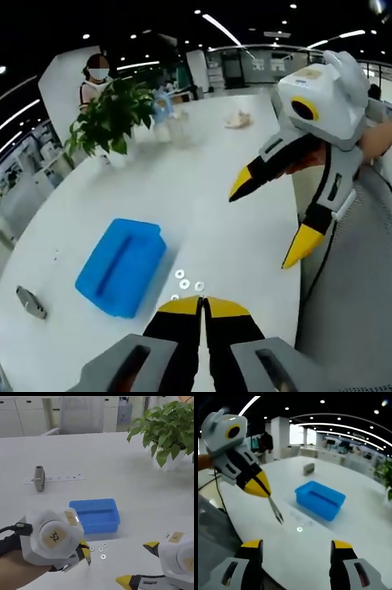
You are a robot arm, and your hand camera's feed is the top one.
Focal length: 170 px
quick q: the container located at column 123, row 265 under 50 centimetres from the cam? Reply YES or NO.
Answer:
YES
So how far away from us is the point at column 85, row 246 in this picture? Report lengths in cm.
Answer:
roughly 36.6 centimetres
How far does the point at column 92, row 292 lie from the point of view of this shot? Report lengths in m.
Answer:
roughly 0.245 metres
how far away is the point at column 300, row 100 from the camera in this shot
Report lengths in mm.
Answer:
roughly 100 millimetres
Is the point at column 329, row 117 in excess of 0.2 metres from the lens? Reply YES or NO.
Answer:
NO
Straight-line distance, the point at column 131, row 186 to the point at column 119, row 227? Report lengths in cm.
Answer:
roughly 20.6 centimetres
